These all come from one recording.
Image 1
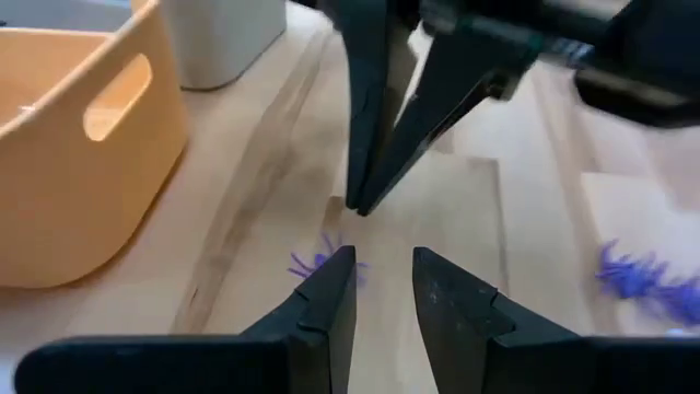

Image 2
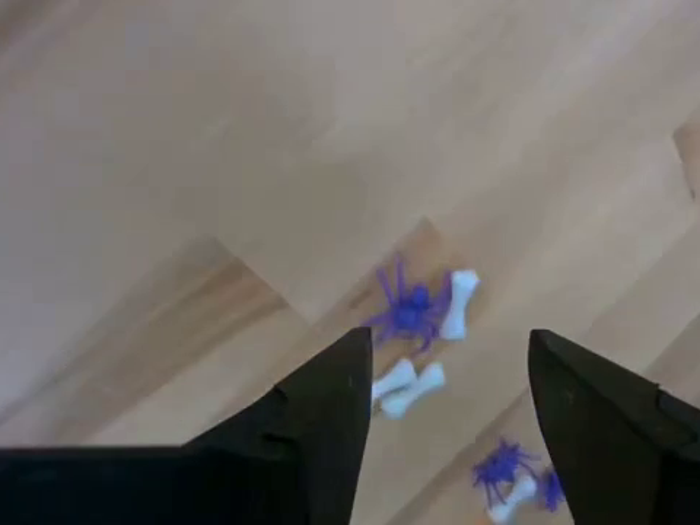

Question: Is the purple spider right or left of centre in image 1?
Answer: right

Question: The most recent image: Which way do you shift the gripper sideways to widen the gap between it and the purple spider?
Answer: left

